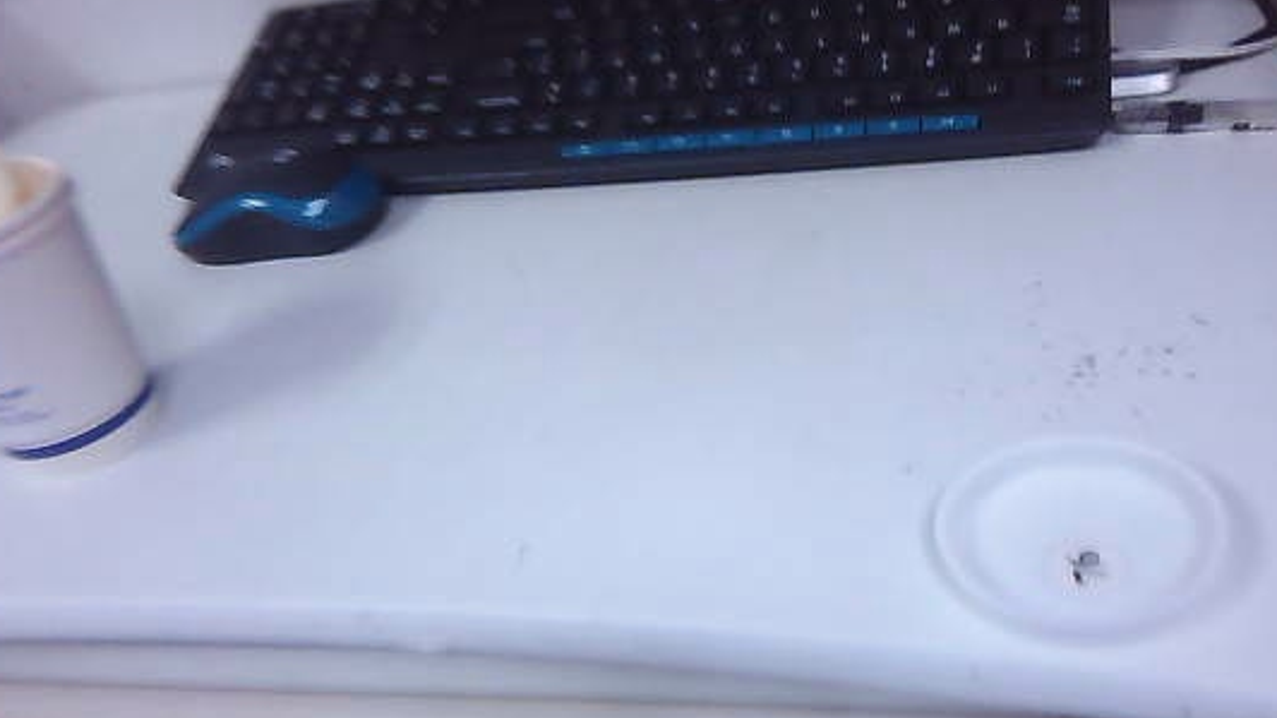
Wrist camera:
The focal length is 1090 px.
Hey, how wide's the flat white dish seen at [1081, 536]?
[1] 40 millimetres
[2] 78 millimetres
[2]
Which lies at a shorter distance from the camera: the flat white dish seen at [1081, 536] or the cup seen at [22, 313]?
[1] the flat white dish
[2] the cup
[1]
